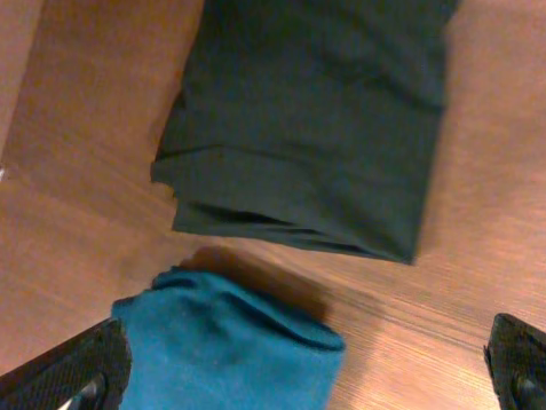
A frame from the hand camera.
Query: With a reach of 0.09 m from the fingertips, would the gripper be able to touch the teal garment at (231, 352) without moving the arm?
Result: No
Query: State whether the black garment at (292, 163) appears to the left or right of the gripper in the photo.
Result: left
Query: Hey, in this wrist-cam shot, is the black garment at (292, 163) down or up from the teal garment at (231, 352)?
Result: up
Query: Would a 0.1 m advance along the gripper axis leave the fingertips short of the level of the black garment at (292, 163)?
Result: Yes
